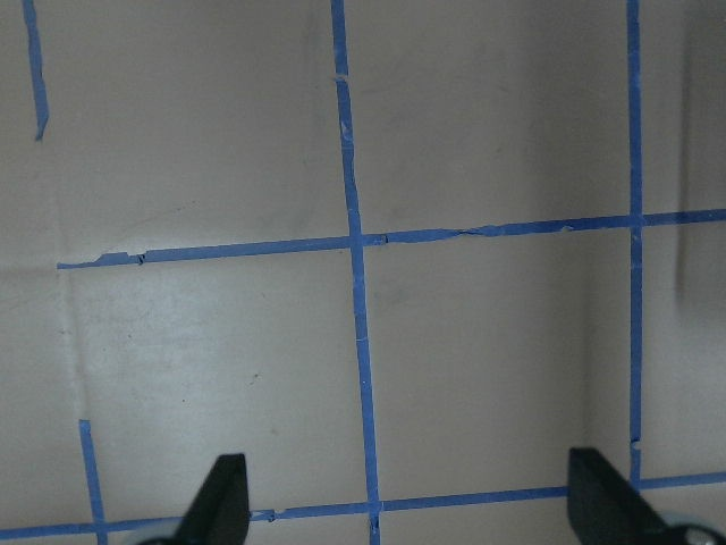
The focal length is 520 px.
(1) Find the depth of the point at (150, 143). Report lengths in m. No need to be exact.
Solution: 0.43 m
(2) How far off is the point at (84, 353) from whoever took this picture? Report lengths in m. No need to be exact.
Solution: 0.45 m
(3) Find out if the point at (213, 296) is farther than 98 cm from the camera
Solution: No
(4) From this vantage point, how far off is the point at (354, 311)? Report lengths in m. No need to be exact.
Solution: 0.45 m
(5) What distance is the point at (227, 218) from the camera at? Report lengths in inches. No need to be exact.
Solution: 17 in
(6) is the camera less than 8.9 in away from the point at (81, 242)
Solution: No
